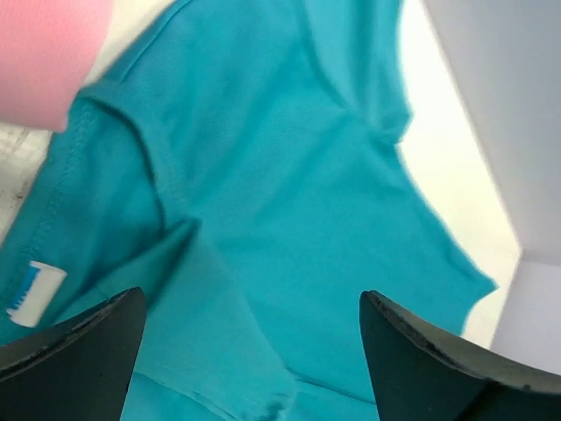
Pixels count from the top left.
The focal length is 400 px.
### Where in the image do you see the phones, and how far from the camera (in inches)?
I can't tell, because I don't see any phones.

